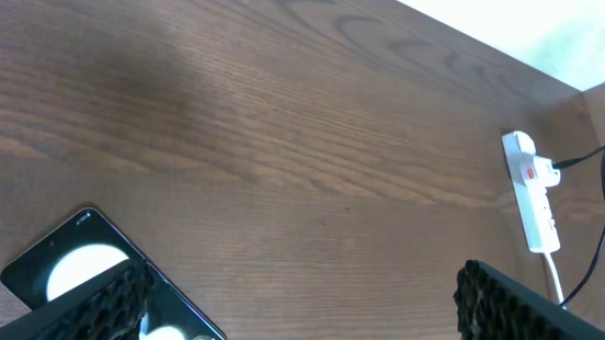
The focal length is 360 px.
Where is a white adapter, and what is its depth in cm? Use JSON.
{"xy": [535, 176], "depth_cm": 56.2}
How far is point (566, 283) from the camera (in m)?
0.597
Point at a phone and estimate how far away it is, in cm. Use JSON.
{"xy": [87, 246], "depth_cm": 26.4}
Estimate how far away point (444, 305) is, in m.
0.439
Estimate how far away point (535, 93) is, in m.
0.775
